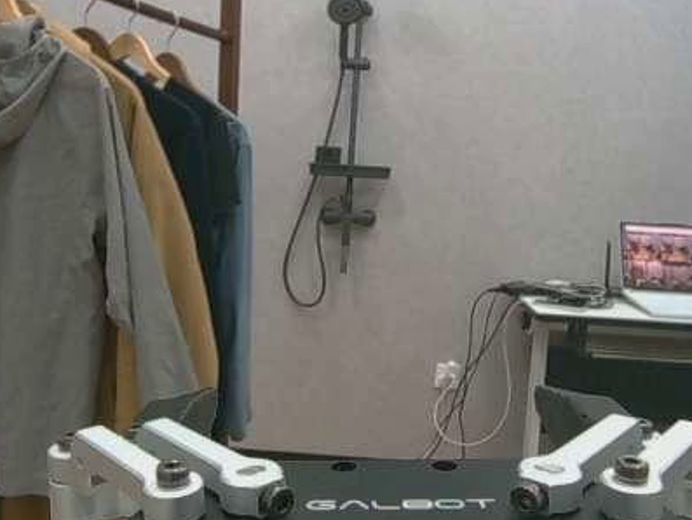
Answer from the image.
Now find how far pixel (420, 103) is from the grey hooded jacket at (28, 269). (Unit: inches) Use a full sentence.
The direct distance between the grey hooded jacket at (28, 269) and pixel (420, 103) works out to 65.7 inches.
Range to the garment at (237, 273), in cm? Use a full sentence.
Measured from the camera, the garment at (237, 273) is 122.4 centimeters away.
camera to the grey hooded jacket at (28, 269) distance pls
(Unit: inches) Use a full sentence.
The camera is separated from the grey hooded jacket at (28, 269) by 37.8 inches.
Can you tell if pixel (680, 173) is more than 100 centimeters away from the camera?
yes
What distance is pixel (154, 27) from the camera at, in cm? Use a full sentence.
The camera sees pixel (154, 27) at a depth of 232.8 centimeters.
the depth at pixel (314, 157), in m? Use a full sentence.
The depth of pixel (314, 157) is 2.403 meters.
